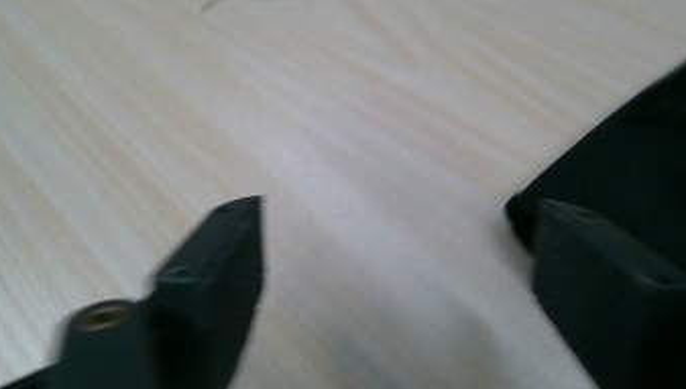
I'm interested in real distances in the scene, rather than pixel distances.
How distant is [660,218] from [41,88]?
22.1 cm

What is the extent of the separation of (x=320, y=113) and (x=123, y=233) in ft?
0.26

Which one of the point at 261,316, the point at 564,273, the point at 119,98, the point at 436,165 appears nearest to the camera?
the point at 564,273

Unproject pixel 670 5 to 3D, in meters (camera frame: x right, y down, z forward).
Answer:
(0.146, -0.084, 0.191)

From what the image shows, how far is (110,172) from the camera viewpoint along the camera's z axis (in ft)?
0.52

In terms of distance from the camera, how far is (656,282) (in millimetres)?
63

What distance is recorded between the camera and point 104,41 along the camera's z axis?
19.1 centimetres

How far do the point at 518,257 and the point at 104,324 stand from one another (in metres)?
0.11

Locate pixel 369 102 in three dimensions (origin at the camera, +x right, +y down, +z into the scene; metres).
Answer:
(0.010, -0.035, 0.168)

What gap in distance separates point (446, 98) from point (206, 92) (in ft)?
0.30

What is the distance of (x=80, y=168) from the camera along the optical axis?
0.16 m

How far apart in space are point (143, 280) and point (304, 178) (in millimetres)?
60

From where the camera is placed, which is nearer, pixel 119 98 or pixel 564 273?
pixel 564 273

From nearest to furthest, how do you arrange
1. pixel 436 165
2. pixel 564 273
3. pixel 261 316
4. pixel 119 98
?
pixel 564 273, pixel 261 316, pixel 436 165, pixel 119 98

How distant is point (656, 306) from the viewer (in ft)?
0.20

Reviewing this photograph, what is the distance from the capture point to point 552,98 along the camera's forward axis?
167mm

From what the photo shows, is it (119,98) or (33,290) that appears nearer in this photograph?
(33,290)

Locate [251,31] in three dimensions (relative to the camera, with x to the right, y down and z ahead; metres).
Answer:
(-0.039, -0.070, 0.190)

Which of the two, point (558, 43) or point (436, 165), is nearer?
point (436, 165)

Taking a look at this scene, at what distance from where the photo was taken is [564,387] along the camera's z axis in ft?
0.38

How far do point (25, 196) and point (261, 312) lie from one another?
9.4cm

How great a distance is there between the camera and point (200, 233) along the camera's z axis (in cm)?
8.3

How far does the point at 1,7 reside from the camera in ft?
0.68
